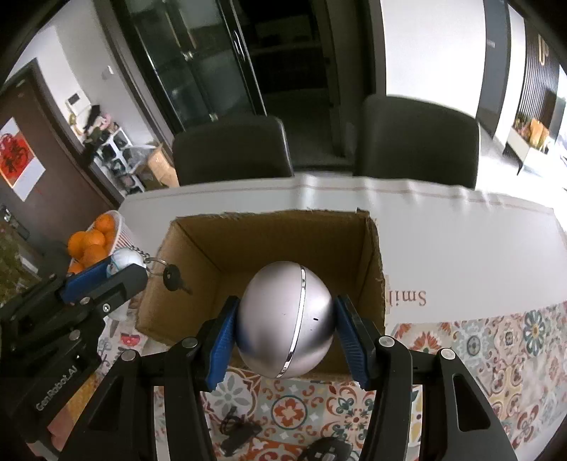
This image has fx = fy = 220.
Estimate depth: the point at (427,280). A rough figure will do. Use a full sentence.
Relative to the camera, the point at (427,280) sits at a depth of 29 cm.

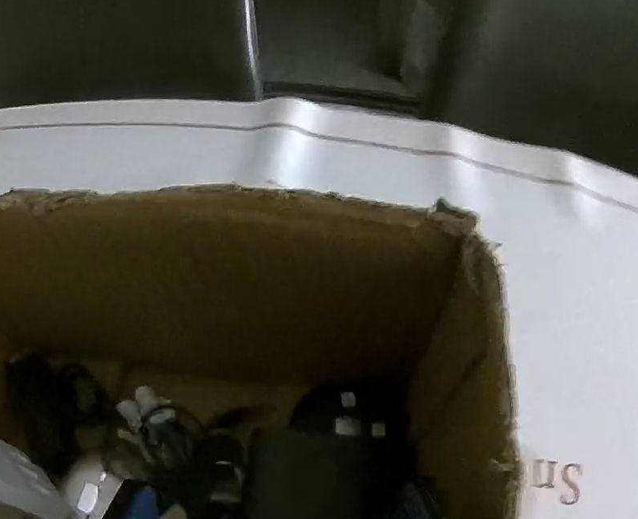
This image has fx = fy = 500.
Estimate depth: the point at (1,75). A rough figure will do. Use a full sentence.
Relative to the camera, the point at (1,75) sits at a depth of 46 cm.

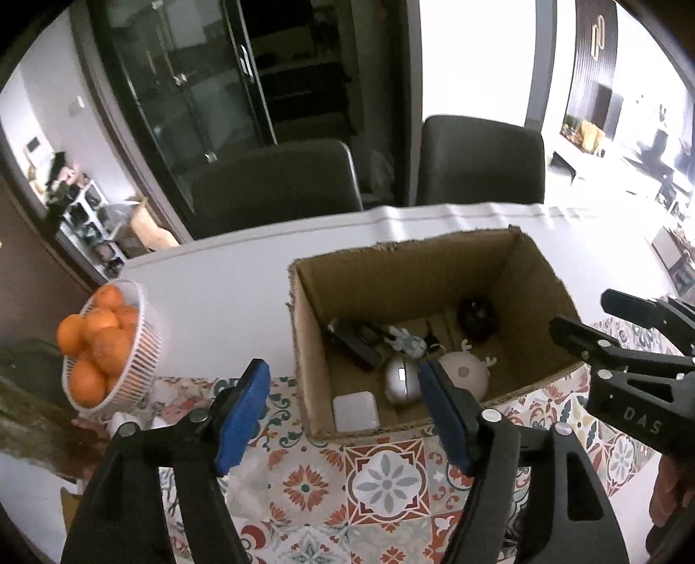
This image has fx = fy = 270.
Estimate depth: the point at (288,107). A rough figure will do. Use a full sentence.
Relative to the camera, the point at (288,107) sits at a depth of 239 cm.

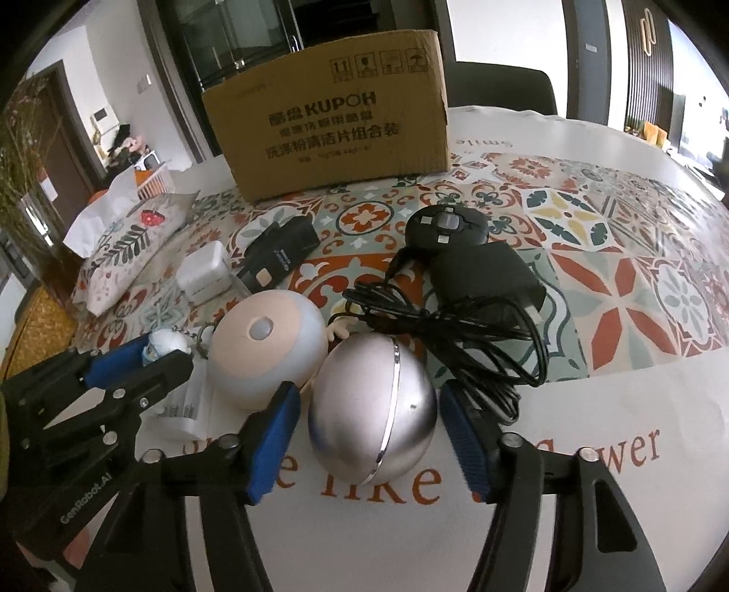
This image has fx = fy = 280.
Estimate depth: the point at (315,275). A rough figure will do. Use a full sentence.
Relative to the camera, the point at (315,275) sits at a depth of 20 cm.

